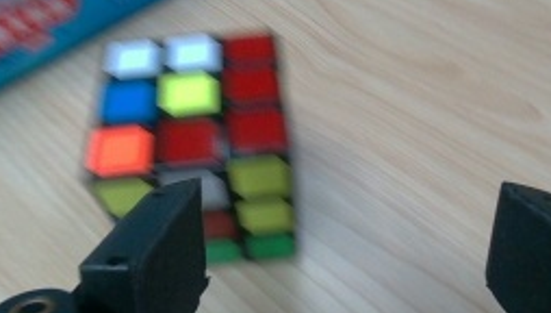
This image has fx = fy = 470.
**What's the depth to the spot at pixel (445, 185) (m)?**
~0.182 meters

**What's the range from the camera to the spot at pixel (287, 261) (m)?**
~0.166 meters

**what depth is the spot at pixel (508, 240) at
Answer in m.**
~0.084 meters

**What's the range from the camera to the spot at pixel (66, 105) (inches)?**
~8.9 inches

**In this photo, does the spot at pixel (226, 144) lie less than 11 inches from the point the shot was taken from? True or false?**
true

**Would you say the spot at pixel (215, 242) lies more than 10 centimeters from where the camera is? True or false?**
true

